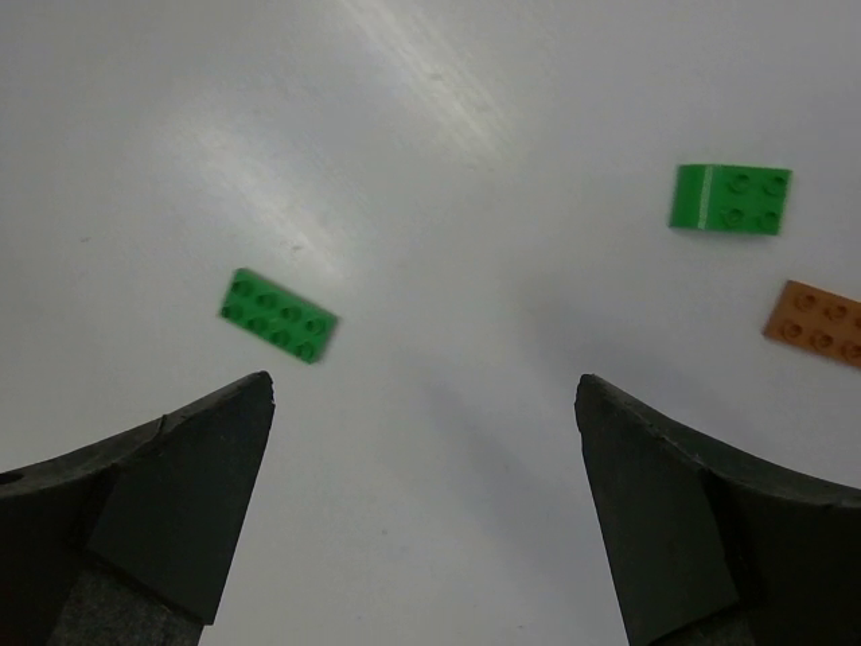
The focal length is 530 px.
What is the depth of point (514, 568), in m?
0.33
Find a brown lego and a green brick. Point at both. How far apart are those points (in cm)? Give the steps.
Brown lego: pixel (811, 319), depth ≈ 27.2 cm
Green brick: pixel (258, 306), depth ≈ 31.0 cm
Difference in the image plane ≈ 30.0 cm
Depth difference = 31.0 - 27.2 = 3.8 cm
Distance = sqrt(difference in the image plane^2 + depth difference^2) = sqrt(30.0^2 + 3.8^2) = 30.2 cm
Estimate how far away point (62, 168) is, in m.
0.32
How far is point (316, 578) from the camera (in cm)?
34.8
